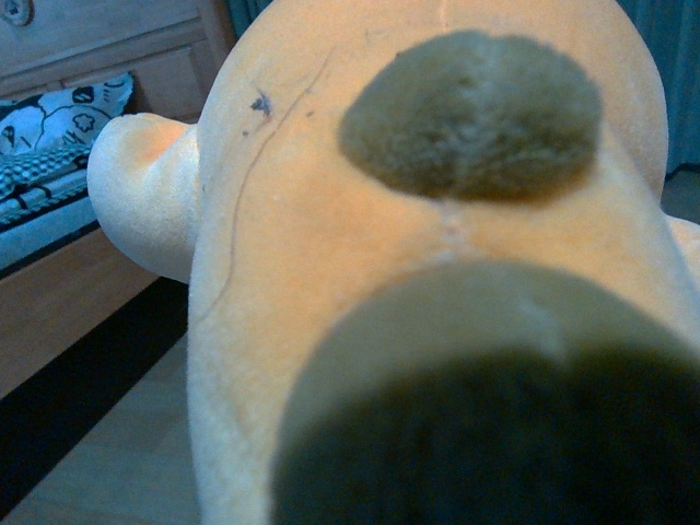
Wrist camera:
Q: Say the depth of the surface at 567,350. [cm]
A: 7.4
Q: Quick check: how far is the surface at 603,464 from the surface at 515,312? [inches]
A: 1.1
